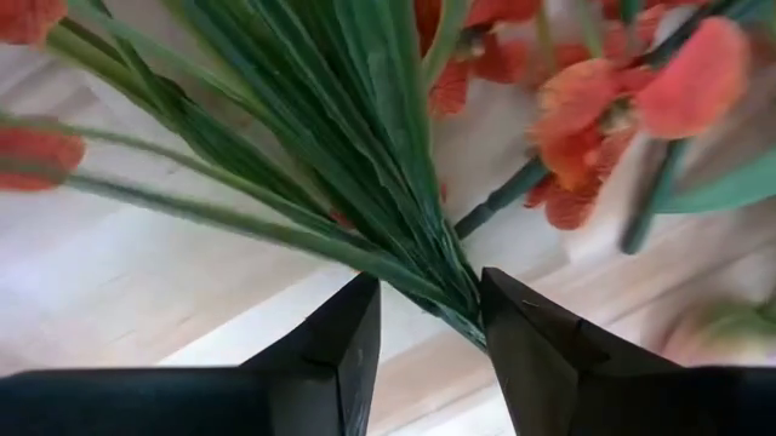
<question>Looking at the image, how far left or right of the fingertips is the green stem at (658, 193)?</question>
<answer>Right by 7.0 cm</answer>
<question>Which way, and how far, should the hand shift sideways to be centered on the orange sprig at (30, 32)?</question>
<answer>Left by 8.8 cm</answer>
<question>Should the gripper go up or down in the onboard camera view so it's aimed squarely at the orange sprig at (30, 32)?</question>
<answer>Up</answer>
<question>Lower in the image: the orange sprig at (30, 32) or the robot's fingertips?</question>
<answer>The robot's fingertips</answer>
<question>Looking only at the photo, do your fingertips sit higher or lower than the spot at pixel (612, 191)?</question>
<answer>Lower</answer>
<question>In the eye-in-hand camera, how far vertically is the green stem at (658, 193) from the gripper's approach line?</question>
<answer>Up by 2.2 cm</answer>
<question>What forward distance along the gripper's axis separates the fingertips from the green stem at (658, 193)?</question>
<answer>~2.0 cm</answer>
